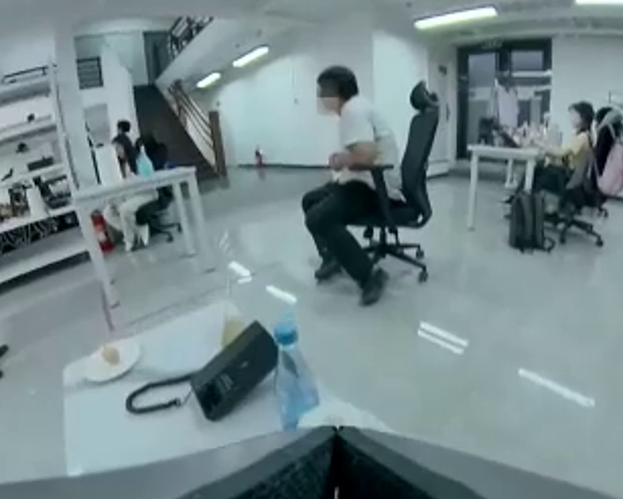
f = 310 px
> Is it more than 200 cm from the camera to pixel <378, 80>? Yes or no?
yes
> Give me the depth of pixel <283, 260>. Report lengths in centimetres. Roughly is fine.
238 cm
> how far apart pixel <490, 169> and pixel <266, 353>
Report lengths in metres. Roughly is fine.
6.15 m
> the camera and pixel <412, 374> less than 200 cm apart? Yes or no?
yes
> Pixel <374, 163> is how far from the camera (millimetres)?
1569 mm
